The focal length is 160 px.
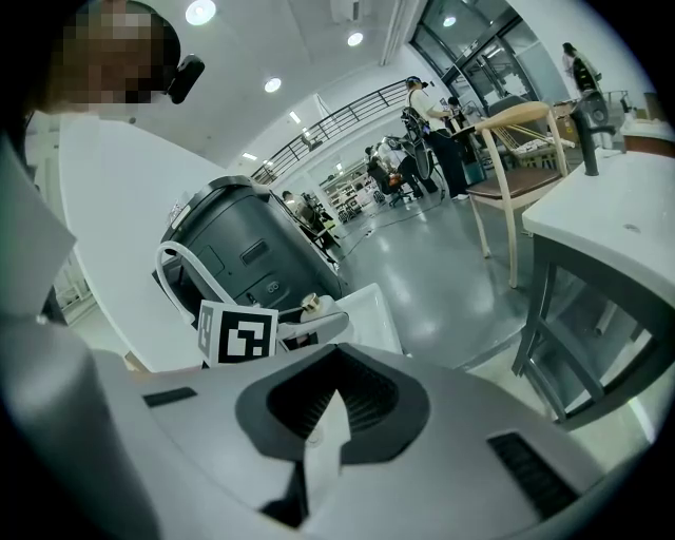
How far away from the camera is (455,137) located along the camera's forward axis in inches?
47.61

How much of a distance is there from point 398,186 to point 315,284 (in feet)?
10.353

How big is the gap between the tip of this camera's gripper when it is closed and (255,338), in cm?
8.1

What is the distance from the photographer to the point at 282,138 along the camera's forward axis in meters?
4.268

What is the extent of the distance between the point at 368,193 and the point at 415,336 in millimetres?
4586

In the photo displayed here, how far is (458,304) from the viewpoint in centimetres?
67.2

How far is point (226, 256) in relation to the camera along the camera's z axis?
570 mm

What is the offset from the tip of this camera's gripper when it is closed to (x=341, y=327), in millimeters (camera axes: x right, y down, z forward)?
(11, 38, 123)

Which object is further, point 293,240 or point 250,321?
point 293,240

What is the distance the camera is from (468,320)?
571 millimetres

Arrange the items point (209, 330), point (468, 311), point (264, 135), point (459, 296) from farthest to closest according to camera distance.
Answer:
point (264, 135), point (459, 296), point (468, 311), point (209, 330)

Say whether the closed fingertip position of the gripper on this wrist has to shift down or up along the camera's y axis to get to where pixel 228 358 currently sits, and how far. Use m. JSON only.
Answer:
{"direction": "down", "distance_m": 0.030}

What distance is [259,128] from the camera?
3707 mm

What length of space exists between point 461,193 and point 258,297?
230.4cm

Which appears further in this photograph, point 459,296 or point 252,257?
point 459,296

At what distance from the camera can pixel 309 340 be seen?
19.4cm

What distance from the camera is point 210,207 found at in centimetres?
51.2

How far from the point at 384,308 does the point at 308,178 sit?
16.712 ft

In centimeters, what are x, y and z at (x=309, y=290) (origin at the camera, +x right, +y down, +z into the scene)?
(-12.5, 10.5, 68.3)

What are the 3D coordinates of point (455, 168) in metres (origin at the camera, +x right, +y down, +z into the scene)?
(1.329, -1.121, 1.401)

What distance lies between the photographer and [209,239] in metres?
0.543

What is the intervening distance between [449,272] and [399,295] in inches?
13.98

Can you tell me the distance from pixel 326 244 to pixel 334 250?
34.1 centimetres

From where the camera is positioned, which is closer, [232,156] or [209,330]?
[209,330]

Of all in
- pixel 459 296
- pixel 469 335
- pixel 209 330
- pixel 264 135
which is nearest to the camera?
pixel 209 330

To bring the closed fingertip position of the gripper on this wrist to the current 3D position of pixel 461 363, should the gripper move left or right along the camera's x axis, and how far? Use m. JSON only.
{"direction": "right", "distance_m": 0.469}

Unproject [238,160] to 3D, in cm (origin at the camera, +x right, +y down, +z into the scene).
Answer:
(-330.5, -352.1, 421.5)
